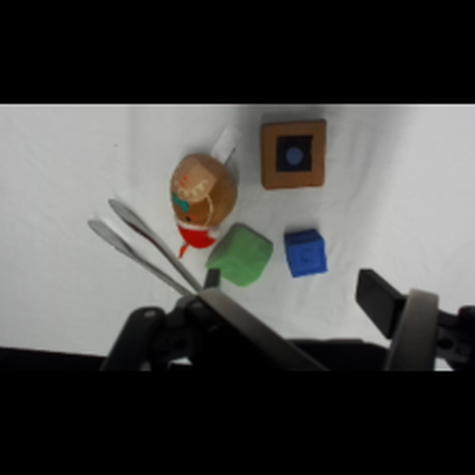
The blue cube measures 5.9 centimeters across.
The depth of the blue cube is 39.9 centimeters.
